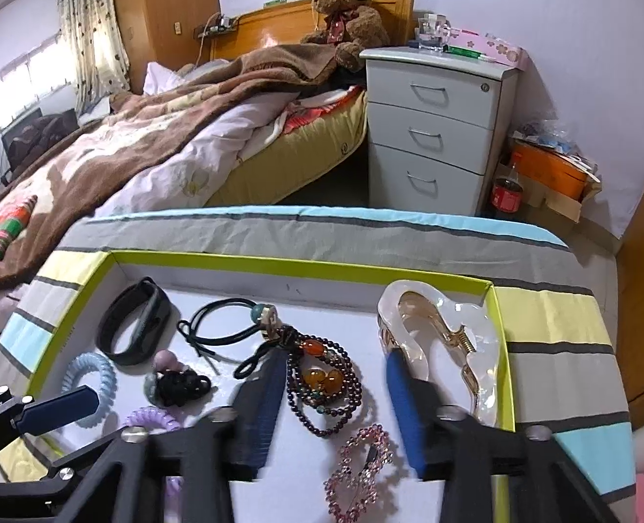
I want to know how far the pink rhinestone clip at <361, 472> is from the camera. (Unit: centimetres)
around 11.0 cm
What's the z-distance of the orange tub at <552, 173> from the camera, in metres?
around 0.730 m
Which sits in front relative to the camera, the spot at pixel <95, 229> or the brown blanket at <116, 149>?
the spot at pixel <95, 229>
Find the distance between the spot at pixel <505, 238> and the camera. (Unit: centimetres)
around 21.5 cm
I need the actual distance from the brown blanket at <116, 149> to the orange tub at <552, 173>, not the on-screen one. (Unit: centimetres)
around 134.0 cm
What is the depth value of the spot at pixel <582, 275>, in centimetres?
around 17.8 cm
